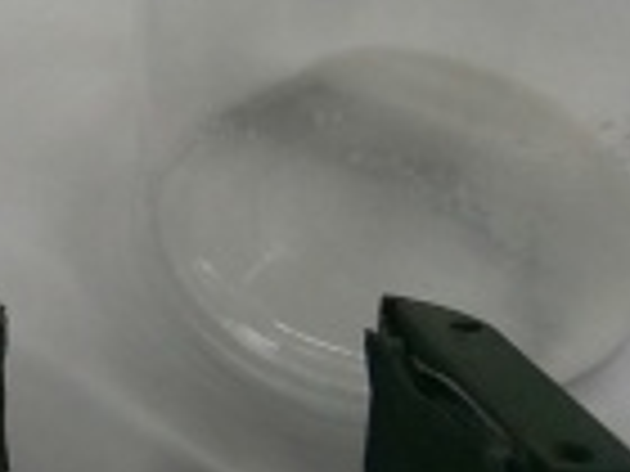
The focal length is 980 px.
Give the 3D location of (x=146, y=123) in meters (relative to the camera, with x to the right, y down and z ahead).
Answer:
(-0.030, -0.020, 0.174)

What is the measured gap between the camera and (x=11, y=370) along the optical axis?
13.7 cm

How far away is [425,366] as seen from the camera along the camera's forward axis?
3.57 inches

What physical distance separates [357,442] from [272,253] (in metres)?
0.03

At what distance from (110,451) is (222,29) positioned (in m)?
0.06

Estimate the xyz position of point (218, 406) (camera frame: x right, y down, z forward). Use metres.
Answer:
(-0.014, 0.024, 0.138)

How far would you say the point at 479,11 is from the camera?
0.09 m

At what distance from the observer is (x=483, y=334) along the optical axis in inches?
3.68

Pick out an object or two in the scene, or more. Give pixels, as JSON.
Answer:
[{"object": "clear jar", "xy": [479, 119]}]

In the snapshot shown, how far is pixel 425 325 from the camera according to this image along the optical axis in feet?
0.31

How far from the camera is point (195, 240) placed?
156mm

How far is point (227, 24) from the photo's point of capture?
107 millimetres

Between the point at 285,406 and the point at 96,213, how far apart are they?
0.156 feet

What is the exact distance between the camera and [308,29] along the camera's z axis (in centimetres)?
10.1
